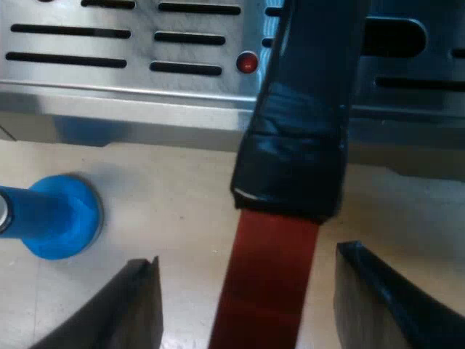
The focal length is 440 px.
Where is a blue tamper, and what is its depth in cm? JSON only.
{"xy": [54, 214], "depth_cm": 24.3}
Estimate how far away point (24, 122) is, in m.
0.244
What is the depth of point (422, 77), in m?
0.207
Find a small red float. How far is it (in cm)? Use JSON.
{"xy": [247, 62], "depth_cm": 21.9}
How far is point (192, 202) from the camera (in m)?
0.270
